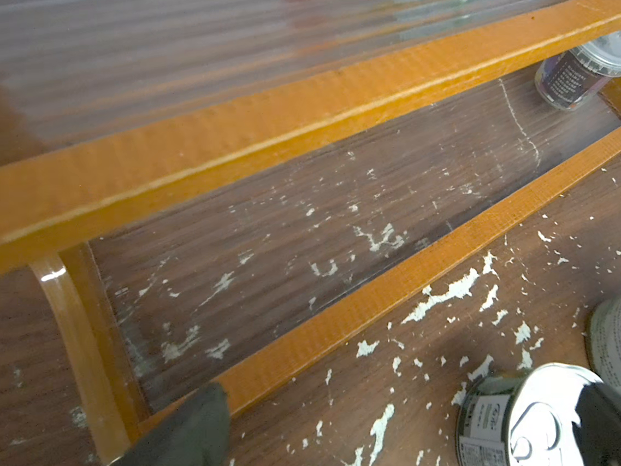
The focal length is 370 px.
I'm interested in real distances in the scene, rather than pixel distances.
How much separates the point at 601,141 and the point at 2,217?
38.5cm

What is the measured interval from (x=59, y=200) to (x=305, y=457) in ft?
0.589

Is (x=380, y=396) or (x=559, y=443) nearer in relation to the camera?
(x=559, y=443)

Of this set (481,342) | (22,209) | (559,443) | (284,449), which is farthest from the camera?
(481,342)

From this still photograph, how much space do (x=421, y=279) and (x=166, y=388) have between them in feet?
0.492

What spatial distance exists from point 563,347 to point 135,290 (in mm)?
278

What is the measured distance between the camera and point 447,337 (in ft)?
0.784

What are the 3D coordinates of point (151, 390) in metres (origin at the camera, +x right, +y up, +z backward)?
(-0.077, -0.075, -0.225)

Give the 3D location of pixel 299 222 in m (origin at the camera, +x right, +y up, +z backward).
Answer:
(-0.005, 0.008, -0.261)

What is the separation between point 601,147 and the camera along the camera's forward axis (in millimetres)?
280

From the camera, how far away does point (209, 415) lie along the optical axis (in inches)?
3.95

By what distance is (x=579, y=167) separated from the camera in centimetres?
26.9

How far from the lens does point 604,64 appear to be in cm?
23.9

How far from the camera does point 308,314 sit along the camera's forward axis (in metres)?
0.240

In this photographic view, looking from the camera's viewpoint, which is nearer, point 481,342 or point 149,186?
point 149,186

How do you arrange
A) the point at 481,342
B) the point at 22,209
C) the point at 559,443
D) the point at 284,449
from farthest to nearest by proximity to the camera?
1. the point at 481,342
2. the point at 284,449
3. the point at 559,443
4. the point at 22,209

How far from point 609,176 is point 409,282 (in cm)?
24.2

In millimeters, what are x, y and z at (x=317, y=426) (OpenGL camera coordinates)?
(7, -100, -221)

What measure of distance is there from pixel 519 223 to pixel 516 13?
0.152m

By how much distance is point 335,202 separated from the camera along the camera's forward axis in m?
0.268

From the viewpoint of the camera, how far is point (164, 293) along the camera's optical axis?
243mm

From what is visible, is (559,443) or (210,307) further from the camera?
(210,307)

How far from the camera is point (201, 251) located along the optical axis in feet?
0.827
